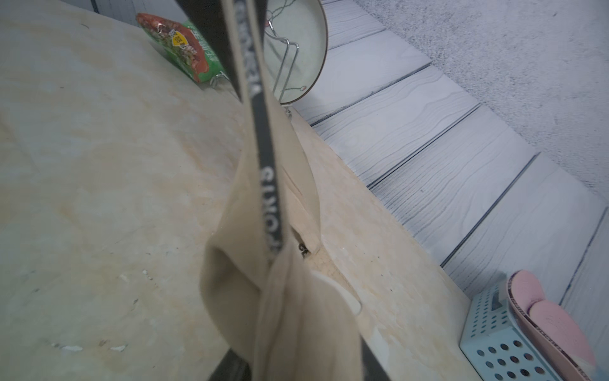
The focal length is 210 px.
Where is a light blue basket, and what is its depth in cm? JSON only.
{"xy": [502, 355], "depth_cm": 27.8}
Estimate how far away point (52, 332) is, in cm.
11.8
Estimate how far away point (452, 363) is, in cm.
27.8
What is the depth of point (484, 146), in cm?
40.3
